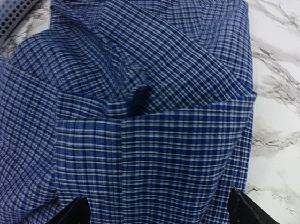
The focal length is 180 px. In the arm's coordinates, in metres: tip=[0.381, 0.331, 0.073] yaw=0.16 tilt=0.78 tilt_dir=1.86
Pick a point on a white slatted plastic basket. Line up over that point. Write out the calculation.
White slatted plastic basket: at (8, 10)
Going straight down, the gripper lands at: (160, 201)
Error right in the picture ≈ -0.258 m
Error up in the picture ≈ 0.271 m
Picture right, in the arm's axes = (cos(yaw), sin(yaw)) = (cos(0.16), sin(0.16)) = (0.987, 0.159)
Picture up, in the arm's axes = (-sin(yaw), cos(yaw)) = (-0.159, 0.987)
Move = error right × picture right + error up × picture up = -0.258 × (0.987, 0.159) + 0.271 × (-0.159, 0.987) = (-0.298, 0.226) m
New position = tip + move = (0.381, 0.331) + (-0.298, 0.226) = (0.083, 0.557) m
Length of the move = √((-0.298)² + 0.226²) = 0.374 m
Lined up to begin with (within 0.02 m)? 0.374 ≥ 0.02, so no
